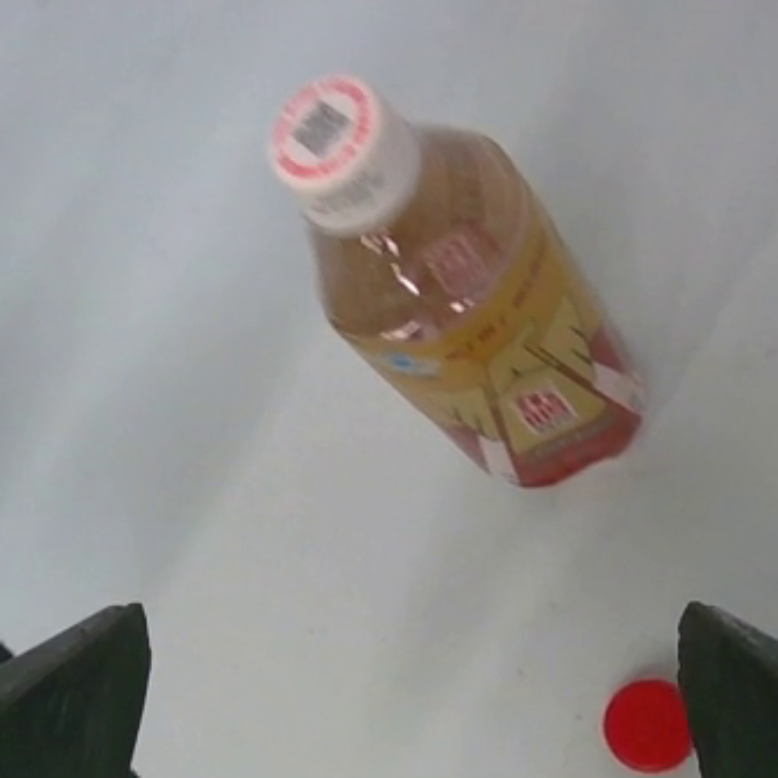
Prompt: If a printer prints this photo starting from its bottom edge, which of the bottle located at [450, 283] or the red cap located at [648, 734] gets printed first?
Response: the red cap

Prompt: A point further along the ray from the red cap located at [648, 734] past the bottle located at [450, 283] lies on which side of the bottle located at [450, 283], left or right?
Response: left

Prompt: If every pixel's y is replaced by the image height minus y, which side of the bottle located at [450, 283] does the red cap located at [648, 734] land on, right or left?
Response: right

